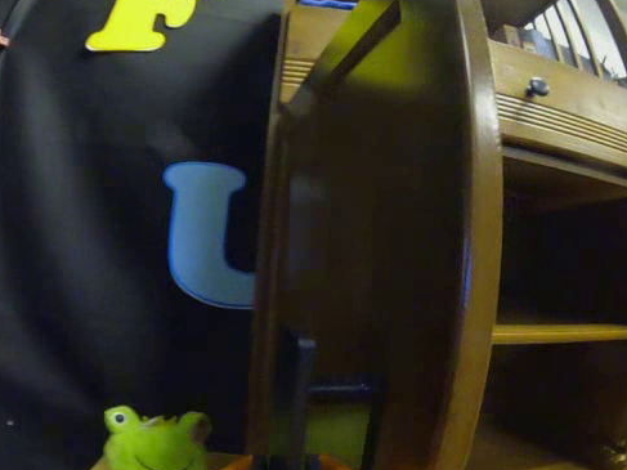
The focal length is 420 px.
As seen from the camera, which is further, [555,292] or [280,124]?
[555,292]

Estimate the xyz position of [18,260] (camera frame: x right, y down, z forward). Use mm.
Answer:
(-583, 46, 665)

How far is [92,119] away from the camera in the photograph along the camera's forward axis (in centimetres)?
73.1

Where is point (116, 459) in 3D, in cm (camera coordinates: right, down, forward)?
(-24.5, 31.6, 40.1)

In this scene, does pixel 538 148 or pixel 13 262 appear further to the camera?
pixel 13 262

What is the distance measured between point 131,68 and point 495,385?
1.109 meters

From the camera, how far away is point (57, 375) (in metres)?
0.669

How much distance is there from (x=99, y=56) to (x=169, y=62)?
16.5 cm

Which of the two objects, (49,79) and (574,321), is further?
(49,79)

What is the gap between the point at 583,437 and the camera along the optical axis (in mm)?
521

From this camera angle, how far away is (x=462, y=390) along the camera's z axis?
0.103m

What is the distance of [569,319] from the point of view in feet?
1.770

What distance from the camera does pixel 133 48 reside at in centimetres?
76.1

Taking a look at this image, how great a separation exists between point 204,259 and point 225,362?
0.240 m

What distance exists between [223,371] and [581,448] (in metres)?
0.717

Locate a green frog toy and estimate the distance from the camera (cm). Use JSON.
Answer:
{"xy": [156, 451], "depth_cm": 42.1}

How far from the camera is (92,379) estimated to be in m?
0.693

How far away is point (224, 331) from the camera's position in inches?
30.73
